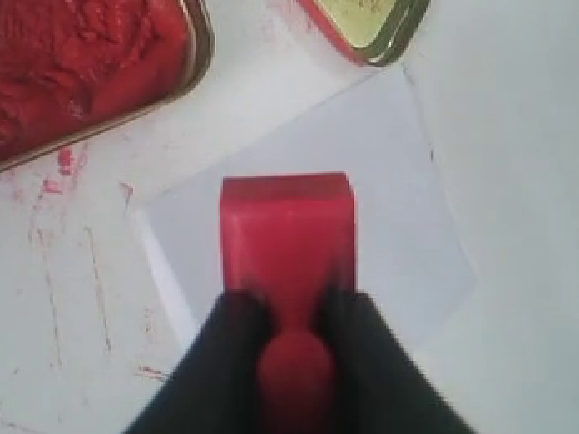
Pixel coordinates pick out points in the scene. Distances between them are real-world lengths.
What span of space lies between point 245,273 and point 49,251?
13.0cm

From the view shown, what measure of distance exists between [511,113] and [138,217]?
240 mm

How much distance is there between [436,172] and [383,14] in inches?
2.93

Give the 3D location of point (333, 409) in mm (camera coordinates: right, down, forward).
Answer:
(5, 23, 102)

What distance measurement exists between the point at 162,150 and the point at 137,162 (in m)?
0.011

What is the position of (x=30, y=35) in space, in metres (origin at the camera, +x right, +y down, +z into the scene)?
(-0.074, -0.052, 0.231)

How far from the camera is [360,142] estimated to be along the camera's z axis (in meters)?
0.331

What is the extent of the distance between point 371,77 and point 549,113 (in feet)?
0.501

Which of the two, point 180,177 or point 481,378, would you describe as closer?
point 180,177

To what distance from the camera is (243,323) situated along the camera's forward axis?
105 millimetres

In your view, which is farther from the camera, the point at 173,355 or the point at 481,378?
the point at 481,378

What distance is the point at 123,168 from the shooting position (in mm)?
250

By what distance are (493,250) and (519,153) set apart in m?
0.062

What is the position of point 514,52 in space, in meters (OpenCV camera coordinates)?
(0.121, -0.088, 0.435)

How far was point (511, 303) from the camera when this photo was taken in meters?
0.394

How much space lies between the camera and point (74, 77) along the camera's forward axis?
0.232m

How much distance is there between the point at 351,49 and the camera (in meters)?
0.324

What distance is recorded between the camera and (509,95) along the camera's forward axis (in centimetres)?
42.3

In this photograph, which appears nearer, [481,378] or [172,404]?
[172,404]

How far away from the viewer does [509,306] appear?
393 millimetres

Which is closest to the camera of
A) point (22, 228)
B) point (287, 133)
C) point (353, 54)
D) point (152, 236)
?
point (22, 228)

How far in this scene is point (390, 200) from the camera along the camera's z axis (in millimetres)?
340

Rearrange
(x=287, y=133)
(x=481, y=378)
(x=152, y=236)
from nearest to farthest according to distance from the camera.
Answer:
(x=152, y=236)
(x=287, y=133)
(x=481, y=378)
